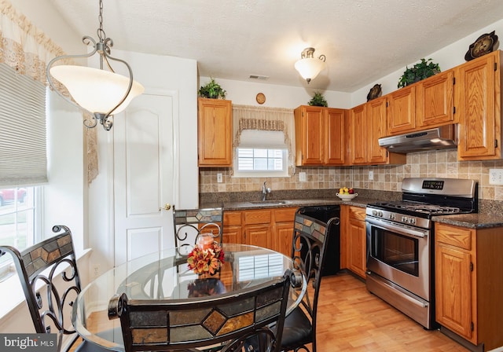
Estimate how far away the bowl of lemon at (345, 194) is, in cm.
331.4
